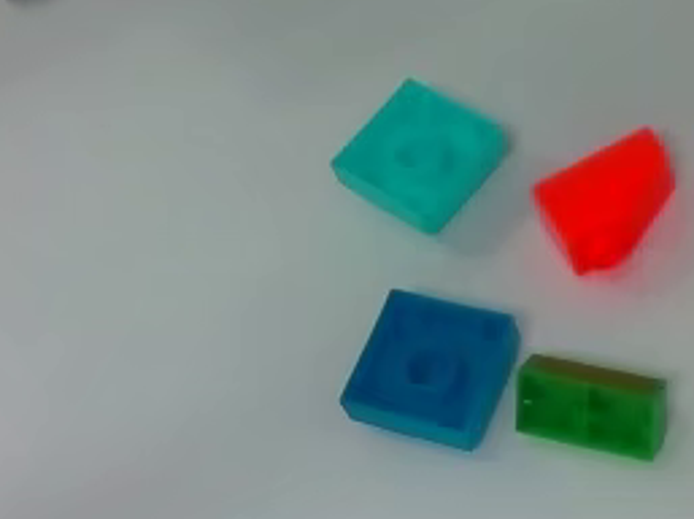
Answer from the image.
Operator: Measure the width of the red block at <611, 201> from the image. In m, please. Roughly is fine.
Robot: Just about 0.02 m.
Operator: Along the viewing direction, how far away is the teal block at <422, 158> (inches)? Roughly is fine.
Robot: 16 in from the camera.
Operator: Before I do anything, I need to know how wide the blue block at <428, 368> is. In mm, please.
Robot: My estimate is 34 mm.
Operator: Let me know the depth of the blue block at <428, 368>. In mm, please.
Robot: Around 369 mm.
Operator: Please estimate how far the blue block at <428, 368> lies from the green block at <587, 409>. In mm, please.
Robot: Looks like 38 mm.
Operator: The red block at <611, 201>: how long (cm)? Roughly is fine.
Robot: It measures roughly 3 cm.
